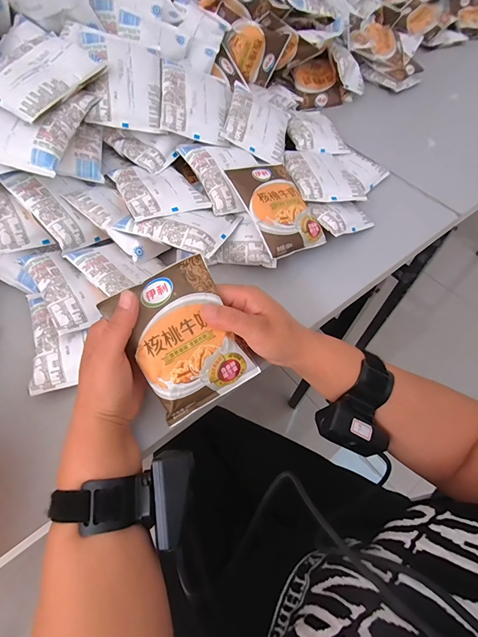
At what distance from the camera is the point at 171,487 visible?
0.891ft

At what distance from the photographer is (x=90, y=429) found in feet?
0.880

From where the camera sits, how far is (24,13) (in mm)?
451

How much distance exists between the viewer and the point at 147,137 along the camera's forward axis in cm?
45.0

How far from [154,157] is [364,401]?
39.5 centimetres

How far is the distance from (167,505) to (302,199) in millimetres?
378

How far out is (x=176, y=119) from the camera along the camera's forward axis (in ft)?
1.449

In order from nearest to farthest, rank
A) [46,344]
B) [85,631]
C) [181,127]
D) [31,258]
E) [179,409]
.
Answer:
[85,631]
[179,409]
[46,344]
[31,258]
[181,127]

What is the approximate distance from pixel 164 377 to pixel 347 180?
0.375 m

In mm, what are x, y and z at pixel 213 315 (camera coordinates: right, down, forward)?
(-23, -3, 296)

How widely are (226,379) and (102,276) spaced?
0.179 meters

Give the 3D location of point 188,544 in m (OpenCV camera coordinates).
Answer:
(-0.068, 0.307, 0.459)

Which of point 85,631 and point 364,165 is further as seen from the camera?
point 364,165

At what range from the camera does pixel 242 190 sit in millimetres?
412

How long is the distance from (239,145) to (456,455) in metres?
0.452

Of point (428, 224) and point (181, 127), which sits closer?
point (181, 127)

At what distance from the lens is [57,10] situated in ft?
1.429

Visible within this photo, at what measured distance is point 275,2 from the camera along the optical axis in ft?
1.903

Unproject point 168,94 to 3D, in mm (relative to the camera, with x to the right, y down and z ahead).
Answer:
(-93, -295, 446)

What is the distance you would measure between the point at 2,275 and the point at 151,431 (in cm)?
26.6

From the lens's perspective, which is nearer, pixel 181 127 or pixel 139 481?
pixel 139 481

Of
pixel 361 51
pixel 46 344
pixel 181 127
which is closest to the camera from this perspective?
pixel 46 344

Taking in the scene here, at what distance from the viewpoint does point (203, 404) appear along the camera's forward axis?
0.325m
